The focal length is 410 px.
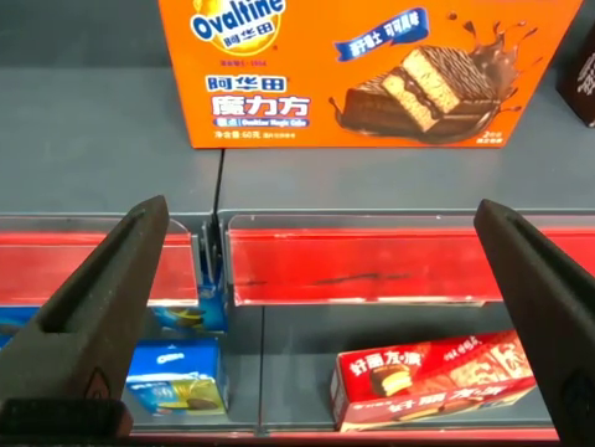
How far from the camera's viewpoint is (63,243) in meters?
0.19

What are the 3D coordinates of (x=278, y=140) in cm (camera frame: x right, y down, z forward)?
(-1.0, -4.3, 21.2)

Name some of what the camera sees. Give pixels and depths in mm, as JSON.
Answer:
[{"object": "orange carton", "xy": [366, 68], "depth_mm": 182}, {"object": "red edge strip", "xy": [398, 263], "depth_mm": 194}]

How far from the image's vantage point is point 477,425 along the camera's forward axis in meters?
0.47

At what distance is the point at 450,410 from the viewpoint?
45.6 cm

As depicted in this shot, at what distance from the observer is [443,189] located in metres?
0.20

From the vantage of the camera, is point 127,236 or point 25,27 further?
point 25,27

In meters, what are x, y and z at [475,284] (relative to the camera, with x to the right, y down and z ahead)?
(0.088, 0.030, 0.199)

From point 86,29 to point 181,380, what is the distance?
332 millimetres

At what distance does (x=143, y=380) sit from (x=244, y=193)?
31.3 centimetres

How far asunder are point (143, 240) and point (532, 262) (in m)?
0.09

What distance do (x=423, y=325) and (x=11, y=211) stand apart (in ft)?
1.57

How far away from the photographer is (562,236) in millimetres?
193

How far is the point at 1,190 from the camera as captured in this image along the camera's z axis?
0.20m

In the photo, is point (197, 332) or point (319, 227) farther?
point (197, 332)

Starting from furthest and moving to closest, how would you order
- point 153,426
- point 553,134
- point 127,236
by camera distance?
point 153,426
point 553,134
point 127,236

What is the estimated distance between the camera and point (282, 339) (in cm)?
54.3

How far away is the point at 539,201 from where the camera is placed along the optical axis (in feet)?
0.65
